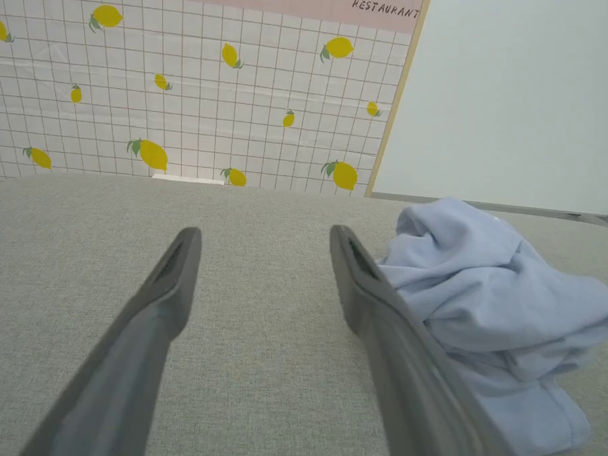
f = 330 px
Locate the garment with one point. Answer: 496,307
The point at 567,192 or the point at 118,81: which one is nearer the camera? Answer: the point at 118,81
